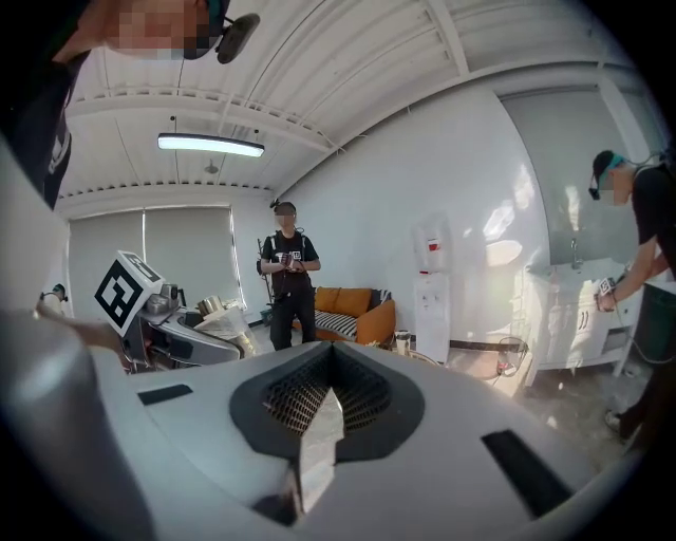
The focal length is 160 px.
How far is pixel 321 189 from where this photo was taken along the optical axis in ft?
8.196

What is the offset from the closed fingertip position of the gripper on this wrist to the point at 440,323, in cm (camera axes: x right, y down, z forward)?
(94.5, 46.0, 112.9)

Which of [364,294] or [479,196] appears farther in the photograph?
[364,294]

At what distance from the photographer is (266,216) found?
337.8cm

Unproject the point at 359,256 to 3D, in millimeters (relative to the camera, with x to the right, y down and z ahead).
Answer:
(317, -144, 2156)

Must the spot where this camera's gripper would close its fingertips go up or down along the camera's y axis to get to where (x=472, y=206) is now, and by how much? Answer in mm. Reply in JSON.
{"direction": "up", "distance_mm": 609}

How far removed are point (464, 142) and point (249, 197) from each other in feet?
12.399

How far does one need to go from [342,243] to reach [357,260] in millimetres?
355

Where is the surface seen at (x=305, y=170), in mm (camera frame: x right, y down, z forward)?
(-538, -1686, 2524)

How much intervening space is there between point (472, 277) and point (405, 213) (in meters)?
0.958

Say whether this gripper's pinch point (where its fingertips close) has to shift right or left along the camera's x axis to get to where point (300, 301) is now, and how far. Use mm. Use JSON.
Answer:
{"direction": "left", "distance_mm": 333}

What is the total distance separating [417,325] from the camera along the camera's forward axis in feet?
4.559

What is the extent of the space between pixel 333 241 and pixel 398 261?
1083 mm

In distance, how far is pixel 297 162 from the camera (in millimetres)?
2431

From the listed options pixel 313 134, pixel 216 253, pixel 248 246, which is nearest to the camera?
pixel 313 134

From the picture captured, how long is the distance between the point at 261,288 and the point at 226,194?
210.5cm

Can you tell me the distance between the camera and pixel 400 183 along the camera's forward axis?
5.275ft

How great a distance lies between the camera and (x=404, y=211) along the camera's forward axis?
1.646 metres

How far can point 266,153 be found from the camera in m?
2.037

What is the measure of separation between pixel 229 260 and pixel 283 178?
78.62 inches

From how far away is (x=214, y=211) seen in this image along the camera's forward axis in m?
2.666

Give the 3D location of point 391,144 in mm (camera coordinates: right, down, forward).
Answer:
(658, -1469, 1578)

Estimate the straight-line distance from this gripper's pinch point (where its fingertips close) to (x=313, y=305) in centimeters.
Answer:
151.0

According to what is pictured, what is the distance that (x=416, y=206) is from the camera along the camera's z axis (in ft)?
5.049

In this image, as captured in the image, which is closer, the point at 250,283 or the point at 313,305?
the point at 313,305

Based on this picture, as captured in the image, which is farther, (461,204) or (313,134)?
(313,134)

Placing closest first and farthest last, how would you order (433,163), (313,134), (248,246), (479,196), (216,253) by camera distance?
(479,196)
(433,163)
(313,134)
(216,253)
(248,246)
